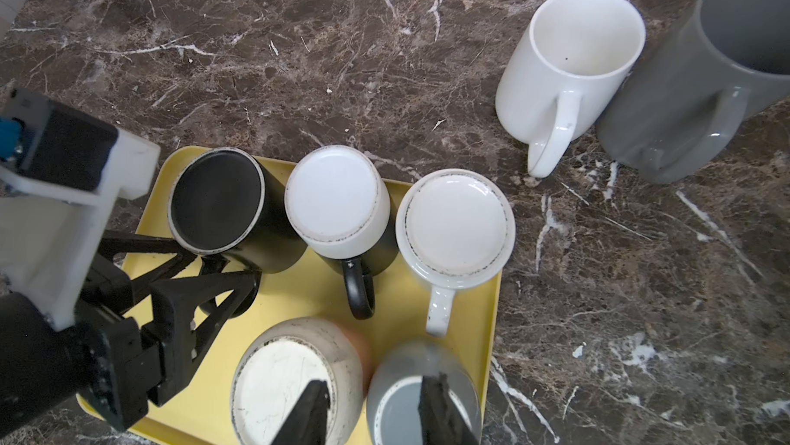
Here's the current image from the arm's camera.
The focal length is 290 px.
The grey mug at (x=716, y=72) lies ahead of the gripper tips, along the gripper axis, by 13.7 cm.
Measured at the fingertips, my distance to the white mug at (x=580, y=44) is 33.0 cm.
Projected onto the approach axis, the distance from the fingertips to the tray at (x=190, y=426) comes to 10.4 cm.
Before approaching the tray, the arm must first move 16.9 cm left and 19.0 cm down.
